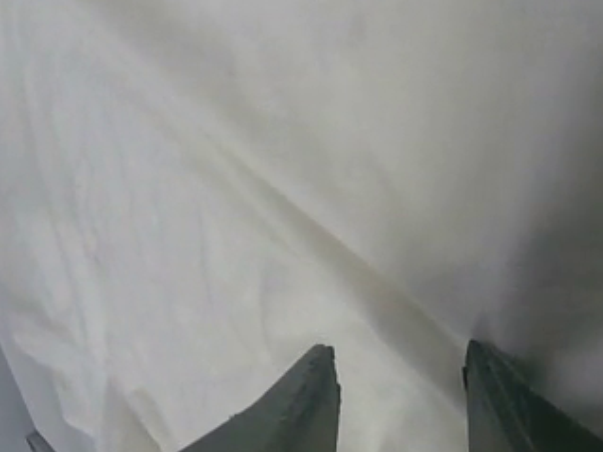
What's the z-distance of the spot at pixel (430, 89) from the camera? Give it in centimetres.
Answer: 13.0 cm
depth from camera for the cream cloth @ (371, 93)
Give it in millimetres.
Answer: 144 mm
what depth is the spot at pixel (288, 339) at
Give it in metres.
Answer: 0.213 m
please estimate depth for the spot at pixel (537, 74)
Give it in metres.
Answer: 0.109 m
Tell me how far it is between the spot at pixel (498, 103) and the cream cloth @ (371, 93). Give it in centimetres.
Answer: 3.3 cm
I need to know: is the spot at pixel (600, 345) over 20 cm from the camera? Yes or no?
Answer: no
